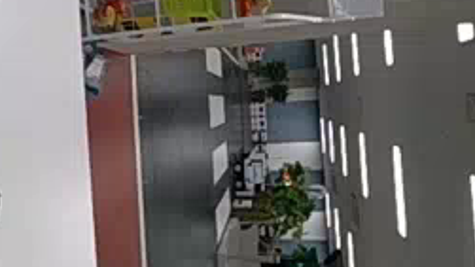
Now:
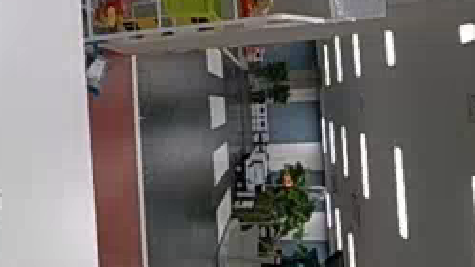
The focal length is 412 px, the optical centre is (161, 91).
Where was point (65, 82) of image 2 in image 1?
[64, 82]
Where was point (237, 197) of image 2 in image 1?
[236, 197]
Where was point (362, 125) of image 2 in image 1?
[361, 125]
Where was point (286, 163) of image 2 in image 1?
[285, 163]
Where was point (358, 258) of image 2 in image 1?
[357, 257]
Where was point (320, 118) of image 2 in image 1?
[319, 117]
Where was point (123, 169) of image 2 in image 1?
[123, 169]
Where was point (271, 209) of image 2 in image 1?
[270, 208]
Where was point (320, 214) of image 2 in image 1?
[319, 214]
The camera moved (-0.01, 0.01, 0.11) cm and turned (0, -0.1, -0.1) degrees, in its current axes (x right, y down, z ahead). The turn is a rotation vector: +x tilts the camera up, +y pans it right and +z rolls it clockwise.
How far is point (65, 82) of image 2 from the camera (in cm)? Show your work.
Same point in image 1: (64, 82)
Lens distortion: small
With the camera's turn undone = (64, 82) rotated by (0, 0.1, 0.1) degrees = (65, 82)
Disparity in x = 65 − 65 = 0 px, too small to triangulate
Estimated depth ≈ 46.3 cm
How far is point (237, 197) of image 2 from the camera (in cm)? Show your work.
Same point in image 1: (236, 197)
Lens distortion: small
With the camera's turn undone = (236, 197) rotated by (0, 0.1, 0.1) degrees = (237, 197)
Disparity in x = 237 − 237 = 0 px, too small to triangulate
Estimated depth ≈ 841.9 cm
